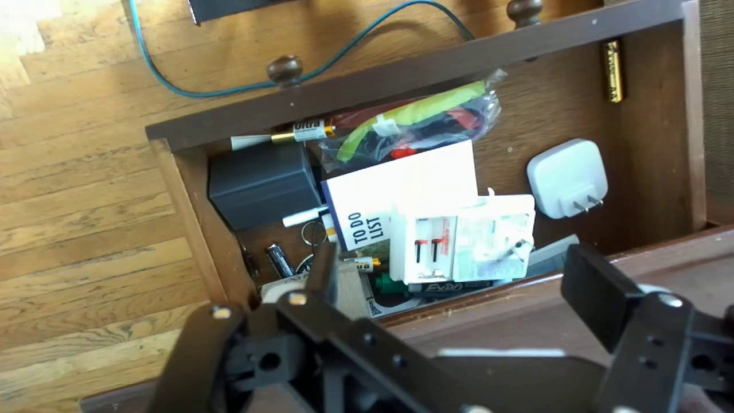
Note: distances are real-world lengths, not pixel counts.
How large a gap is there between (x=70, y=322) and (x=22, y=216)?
0.259 metres

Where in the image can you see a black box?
(260, 187)

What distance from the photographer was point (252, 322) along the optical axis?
0.113m

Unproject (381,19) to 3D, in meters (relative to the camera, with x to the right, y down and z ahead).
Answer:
(0.023, -0.380, 0.849)

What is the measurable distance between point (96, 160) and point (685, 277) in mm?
994

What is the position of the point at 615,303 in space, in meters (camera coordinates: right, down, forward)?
(0.074, 0.029, 0.128)

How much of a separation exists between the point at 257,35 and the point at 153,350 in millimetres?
756

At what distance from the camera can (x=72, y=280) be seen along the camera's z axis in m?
0.940

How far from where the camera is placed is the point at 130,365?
1003 millimetres

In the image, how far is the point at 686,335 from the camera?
9.4 centimetres

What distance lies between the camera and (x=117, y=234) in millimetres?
921

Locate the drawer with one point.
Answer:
[401, 72]

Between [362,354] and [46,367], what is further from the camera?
[46,367]

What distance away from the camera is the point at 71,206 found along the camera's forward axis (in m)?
0.898

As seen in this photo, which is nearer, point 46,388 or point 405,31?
point 405,31

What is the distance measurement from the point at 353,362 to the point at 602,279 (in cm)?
9.1

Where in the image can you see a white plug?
(567,178)

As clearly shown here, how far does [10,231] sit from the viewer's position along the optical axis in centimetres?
90.2

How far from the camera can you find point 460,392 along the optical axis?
2.88 inches

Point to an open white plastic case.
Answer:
[436, 246]

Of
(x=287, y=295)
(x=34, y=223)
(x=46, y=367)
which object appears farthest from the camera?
(x=46, y=367)
